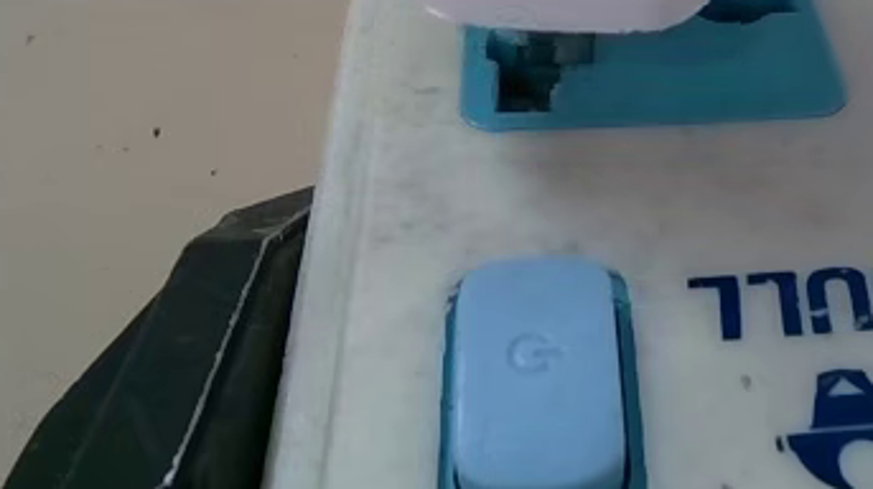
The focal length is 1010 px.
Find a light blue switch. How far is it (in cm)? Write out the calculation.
Pixel: (535, 406)
Edges: (451, 394), (621, 386)
Size in pixels = sqrt((621 - 451)^2 + (394 - 386)^2) = 170 px
Real size: about 1.1 cm
Distance from the camera = focal length * real size / size in pixels = 1010 * 1.1 / 170 = 6.5 cm
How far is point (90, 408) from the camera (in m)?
0.06
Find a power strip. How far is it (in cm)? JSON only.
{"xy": [836, 268], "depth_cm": 7.3}
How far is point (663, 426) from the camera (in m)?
0.07
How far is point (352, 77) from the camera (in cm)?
8.9
